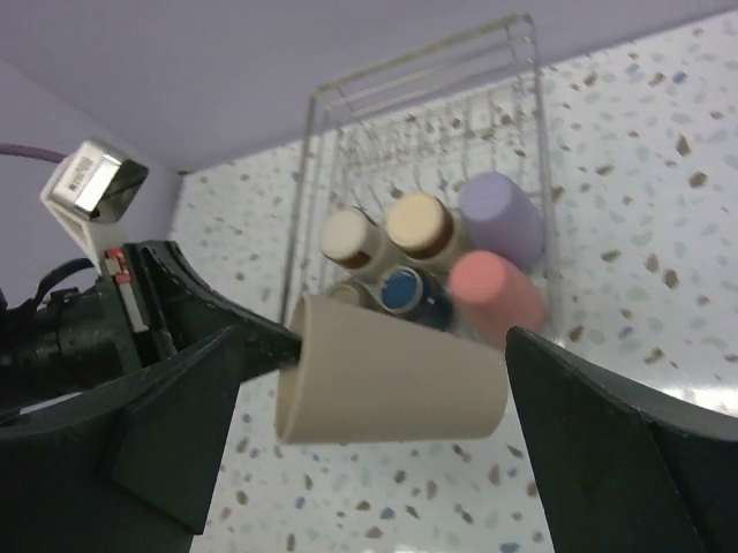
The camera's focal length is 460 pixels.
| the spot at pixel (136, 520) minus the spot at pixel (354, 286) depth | -45 centimetres |
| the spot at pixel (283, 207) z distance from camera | 76 centimetres |
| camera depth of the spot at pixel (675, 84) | 51 centimetres |
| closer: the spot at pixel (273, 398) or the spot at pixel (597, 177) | the spot at pixel (597, 177) |
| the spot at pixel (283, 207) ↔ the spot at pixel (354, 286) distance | 29 centimetres |
